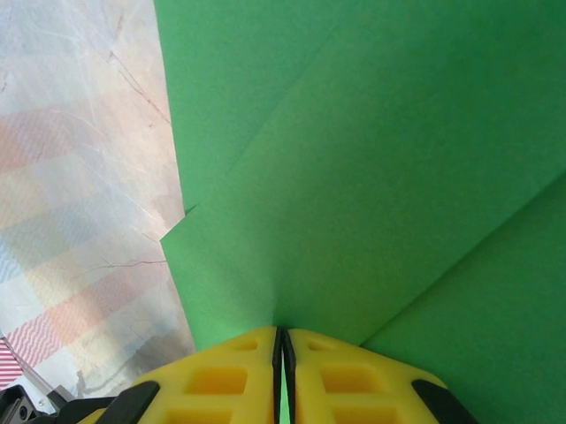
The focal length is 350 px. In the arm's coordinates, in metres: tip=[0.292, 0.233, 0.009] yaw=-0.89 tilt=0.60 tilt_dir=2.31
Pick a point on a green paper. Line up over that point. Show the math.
Green paper: pixel (486, 329)
Spot straight below the gripper: (287, 340)
Offset right in the picture ≈ 0.040 m
Offset up in the picture ≈ 0.029 m
Picture right, in the arm's axes = (cos(yaw), sin(yaw)) = (cos(-0.89), sin(-0.89)) = (0.629, -0.777)
Picture up, in the arm's axes = (-sin(yaw), cos(yaw)) = (0.777, 0.629)
Move = offset right × picture right + offset up × picture up = 0.040 × (0.629, -0.777) + 0.029 × (0.777, 0.629) = (0.048, -0.013) m
Target = tip + move = (0.292, 0.233) + (0.048, -0.013) = (0.340, 0.220) m
Length of the move = √(0.048² + (-0.013)²) = 0.050 m
Already lined up (within 0.02 m)? 0.050 ≥ 0.02, so no
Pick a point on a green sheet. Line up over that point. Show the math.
Green sheet: pixel (419, 128)
Spot straight below the gripper: (287, 340)
Offset right in the picture ≈ 0.024 m
Offset up in the picture ≈ 0.062 m
Picture right, in the arm's axes = (cos(yaw), sin(yaw)) = (cos(-0.89), sin(-0.89)) = (0.629, -0.777)
Picture up, in the arm's axes = (-sin(yaw), cos(yaw)) = (0.777, 0.629)
Move = offset right × picture right + offset up × picture up = 0.024 × (0.629, -0.777) + 0.062 × (0.777, 0.629) = (0.063, 0.020) m
Target = tip + move = (0.292, 0.233) + (0.063, 0.020) = (0.355, 0.253) m
Length of the move = √(0.063² + 0.020²) = 0.066 m
Already lined up (within 0.02 m)? 0.066 ≥ 0.02, so no
